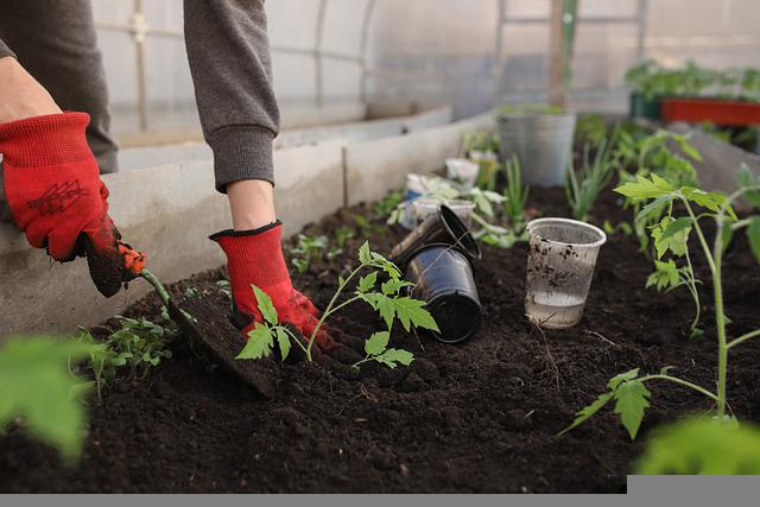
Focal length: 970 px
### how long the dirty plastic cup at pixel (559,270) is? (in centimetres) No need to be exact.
13 centimetres

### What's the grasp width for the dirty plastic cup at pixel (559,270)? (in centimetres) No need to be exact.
8 centimetres

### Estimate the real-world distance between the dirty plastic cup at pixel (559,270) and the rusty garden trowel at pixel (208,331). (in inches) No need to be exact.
16 inches

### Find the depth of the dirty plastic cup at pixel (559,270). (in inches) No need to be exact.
44 inches

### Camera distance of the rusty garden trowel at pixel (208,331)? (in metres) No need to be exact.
0.97 metres

